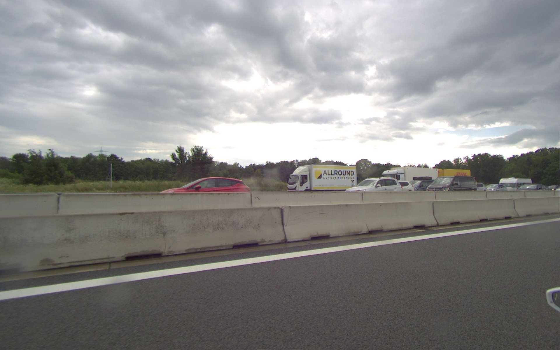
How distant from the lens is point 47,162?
42078 mm

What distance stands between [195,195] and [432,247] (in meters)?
7.54

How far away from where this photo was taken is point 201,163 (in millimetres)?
55376

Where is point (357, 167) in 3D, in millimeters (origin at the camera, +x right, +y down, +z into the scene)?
(8554, -1089, 32568)

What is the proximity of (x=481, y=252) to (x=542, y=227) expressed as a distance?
5.34 m

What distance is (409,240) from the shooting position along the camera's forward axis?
285 inches

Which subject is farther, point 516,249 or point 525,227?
point 525,227

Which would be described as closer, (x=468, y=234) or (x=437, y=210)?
(x=468, y=234)

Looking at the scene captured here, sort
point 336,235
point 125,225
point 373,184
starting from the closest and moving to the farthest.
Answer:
point 125,225 < point 336,235 < point 373,184

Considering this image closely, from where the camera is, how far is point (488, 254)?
5843 millimetres

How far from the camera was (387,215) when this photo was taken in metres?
8.80

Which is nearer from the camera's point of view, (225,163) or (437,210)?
(437,210)

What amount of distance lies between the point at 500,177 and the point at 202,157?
51529mm

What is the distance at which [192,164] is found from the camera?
5483 cm

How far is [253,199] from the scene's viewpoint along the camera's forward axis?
37.2 ft

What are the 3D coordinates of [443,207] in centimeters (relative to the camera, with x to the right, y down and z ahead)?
(577, 105, 1030)

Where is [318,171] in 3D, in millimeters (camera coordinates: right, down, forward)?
(3758, -562, 29791)

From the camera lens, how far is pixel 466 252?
5.91 meters

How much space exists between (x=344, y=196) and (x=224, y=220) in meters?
8.66

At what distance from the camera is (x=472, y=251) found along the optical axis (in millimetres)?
5867

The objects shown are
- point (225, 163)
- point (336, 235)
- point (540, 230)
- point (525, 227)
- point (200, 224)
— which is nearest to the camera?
point (200, 224)

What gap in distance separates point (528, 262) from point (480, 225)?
4.49 metres

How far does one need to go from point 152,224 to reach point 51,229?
1500 mm
